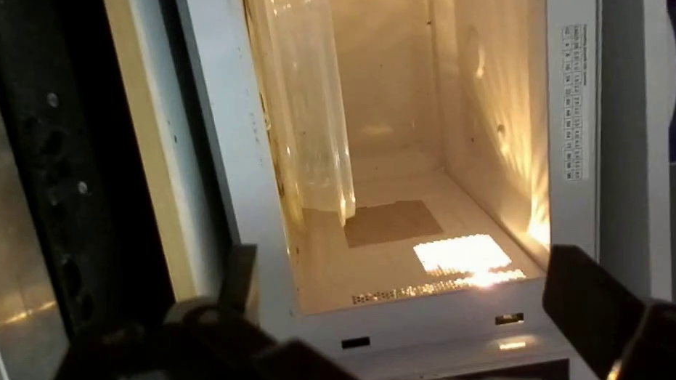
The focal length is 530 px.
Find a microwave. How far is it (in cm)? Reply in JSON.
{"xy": [385, 59], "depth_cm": 73.2}
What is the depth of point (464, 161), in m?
0.66
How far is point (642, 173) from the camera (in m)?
0.41
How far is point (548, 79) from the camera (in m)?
0.39
